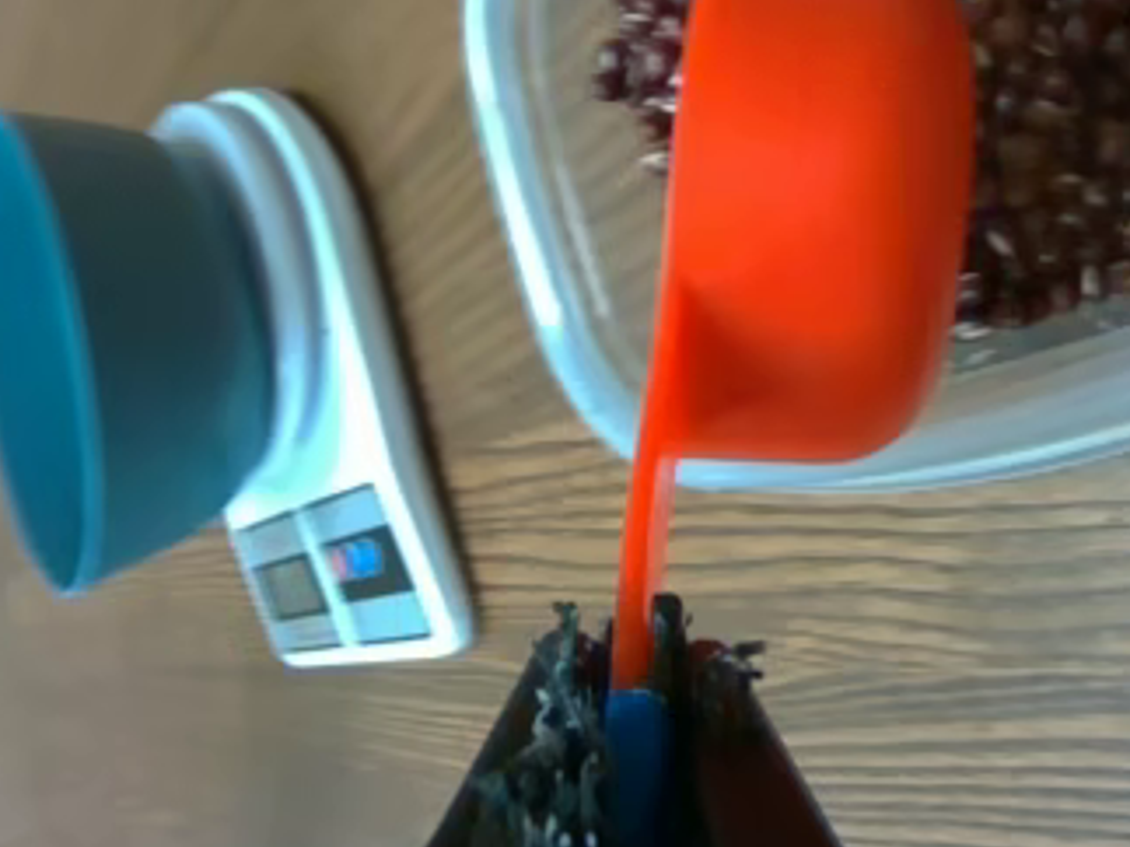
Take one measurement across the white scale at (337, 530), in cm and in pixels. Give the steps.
Real span ≈ 20.9 cm
Edges: (219, 97), (375, 660)
Apparent span = √((375 - 219)² + (660 - 97)²) = 584 px
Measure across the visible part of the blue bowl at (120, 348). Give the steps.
Real span ≈ 13.7 cm
Edges: (76, 123), (161, 548)
Apparent span = √((161 - 76)² + (548 - 123)²) = 433 px
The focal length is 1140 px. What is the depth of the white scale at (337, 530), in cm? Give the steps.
Distance from the camera = focal length · real span / apparent span = 1140 · 20.9 / 584 = 40.8 cm
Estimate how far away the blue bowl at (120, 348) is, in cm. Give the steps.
Distance from the camera = focal length · real span / apparent span = 1140 · 13.7 / 433 = 36.1 cm
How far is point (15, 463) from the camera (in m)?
0.437
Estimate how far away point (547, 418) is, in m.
0.335
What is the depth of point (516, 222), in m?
0.203
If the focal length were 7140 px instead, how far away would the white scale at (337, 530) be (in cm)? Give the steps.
Distance from the camera = focal length · real span / apparent span = 7140 · 20.9 / 584 = 255.5 cm
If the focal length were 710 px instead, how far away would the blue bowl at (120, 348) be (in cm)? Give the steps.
Distance from the camera = focal length · real span / apparent span = 710 · 13.7 / 433 = 22.5 cm
